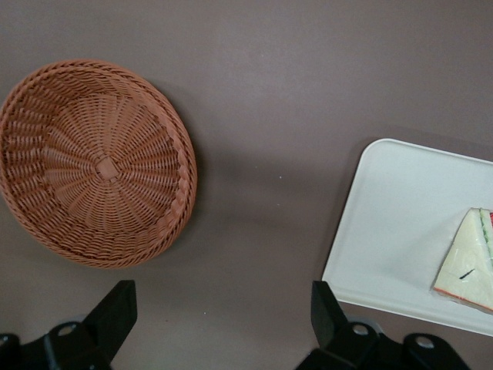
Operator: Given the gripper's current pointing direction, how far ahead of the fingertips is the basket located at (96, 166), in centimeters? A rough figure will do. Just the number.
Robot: 30
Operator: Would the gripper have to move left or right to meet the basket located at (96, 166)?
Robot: left
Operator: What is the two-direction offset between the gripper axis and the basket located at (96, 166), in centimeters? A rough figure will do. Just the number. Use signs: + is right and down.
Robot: (-22, -4)
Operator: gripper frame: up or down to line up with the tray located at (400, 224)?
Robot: down
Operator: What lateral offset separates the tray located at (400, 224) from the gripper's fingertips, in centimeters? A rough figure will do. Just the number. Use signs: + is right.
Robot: +24
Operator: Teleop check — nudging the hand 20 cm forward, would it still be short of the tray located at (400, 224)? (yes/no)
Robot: yes
